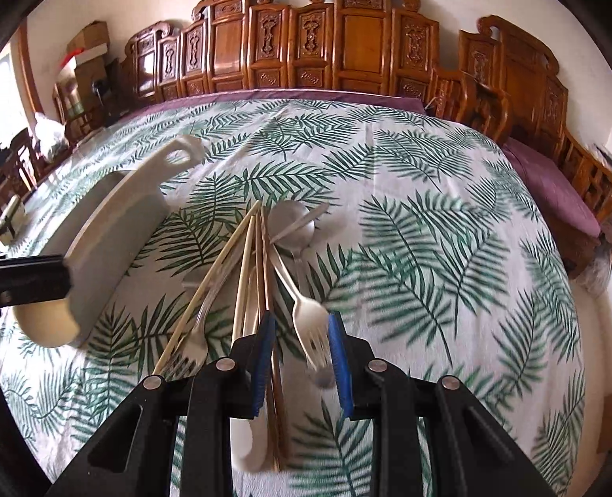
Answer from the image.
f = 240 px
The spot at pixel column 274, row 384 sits 0.140m from the camera.
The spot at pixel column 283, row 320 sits 0.173m from the camera.
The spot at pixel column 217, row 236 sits 0.228m from the camera.
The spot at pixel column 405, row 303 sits 0.178m from the camera.
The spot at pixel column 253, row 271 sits 0.195m from the camera.
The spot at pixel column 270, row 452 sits 0.110m from the camera.
